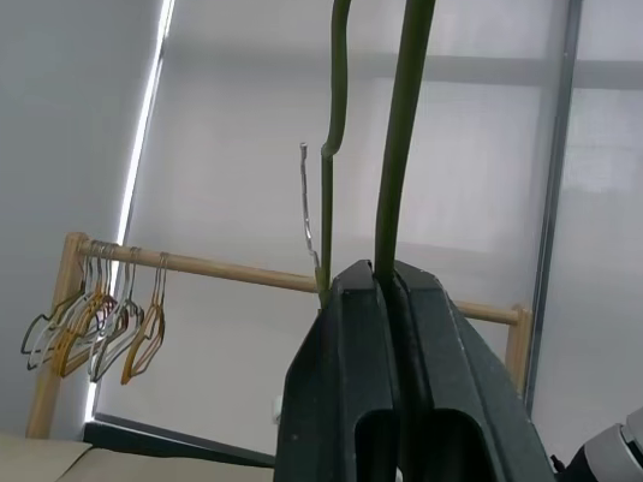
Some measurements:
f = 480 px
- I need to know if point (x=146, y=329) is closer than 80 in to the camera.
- Yes
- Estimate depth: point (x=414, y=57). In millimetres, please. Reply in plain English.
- The camera is separated from point (x=414, y=57) by 65 mm.
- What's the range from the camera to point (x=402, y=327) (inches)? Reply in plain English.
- Point (x=402, y=327) sits 2.9 in from the camera.
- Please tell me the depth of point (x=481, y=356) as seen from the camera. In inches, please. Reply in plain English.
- Along the camera's viewing axis, point (x=481, y=356) is 2.7 in out.
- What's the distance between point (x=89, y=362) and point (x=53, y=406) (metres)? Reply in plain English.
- The segment joining point (x=89, y=362) and point (x=53, y=406) has a length of 0.126 m.
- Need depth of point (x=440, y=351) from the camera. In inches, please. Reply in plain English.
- The depth of point (x=440, y=351) is 2.6 in.
